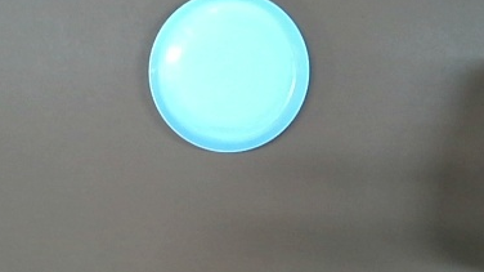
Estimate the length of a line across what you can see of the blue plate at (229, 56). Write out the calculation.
Real span ~ 18.5 cm
Opposite edges: (149, 71), (308, 71)
Span in the image = 308 - 149 = 159 px
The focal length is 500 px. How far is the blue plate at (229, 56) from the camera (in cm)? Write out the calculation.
Depth = focal length * real span / span in the image = 500 * 18.5 / 159 = 58.2 cm
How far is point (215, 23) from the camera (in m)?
0.58
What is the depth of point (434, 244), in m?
0.62
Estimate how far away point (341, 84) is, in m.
0.60
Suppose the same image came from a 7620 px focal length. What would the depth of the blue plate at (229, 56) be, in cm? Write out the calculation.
Depth = focal length * real span / span in the image = 7620 * 18.5 / 159 = 886.6 cm
